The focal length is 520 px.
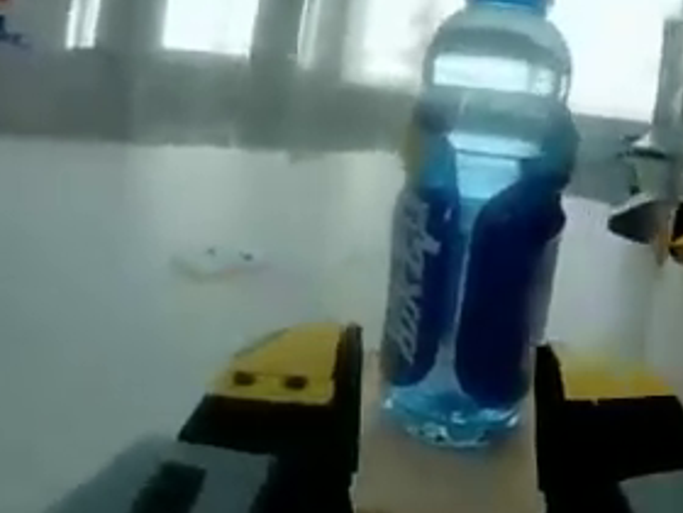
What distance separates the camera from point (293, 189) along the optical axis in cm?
78.0

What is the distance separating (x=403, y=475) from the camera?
19.8 cm

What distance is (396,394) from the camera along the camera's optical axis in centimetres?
22.0

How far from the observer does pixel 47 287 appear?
33.8 centimetres

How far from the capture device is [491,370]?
0.195m

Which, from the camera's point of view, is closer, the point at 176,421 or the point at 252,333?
the point at 176,421

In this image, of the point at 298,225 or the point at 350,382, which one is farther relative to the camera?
the point at 298,225

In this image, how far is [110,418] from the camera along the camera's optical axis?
0.742 feet

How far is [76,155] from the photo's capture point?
30.95 inches

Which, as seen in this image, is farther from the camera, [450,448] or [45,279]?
[45,279]

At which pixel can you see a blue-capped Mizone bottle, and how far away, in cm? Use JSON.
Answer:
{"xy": [472, 218], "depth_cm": 17.7}

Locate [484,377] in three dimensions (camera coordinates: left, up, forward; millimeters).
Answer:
(-53, -50, 196)

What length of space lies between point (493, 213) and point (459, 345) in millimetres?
54

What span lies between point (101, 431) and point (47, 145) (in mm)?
781

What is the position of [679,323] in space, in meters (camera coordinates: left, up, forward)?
(-0.266, -0.071, 0.356)

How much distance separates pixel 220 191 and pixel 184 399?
485mm

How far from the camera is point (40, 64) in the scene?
2.699 ft

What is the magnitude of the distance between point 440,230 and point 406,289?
0.103 ft
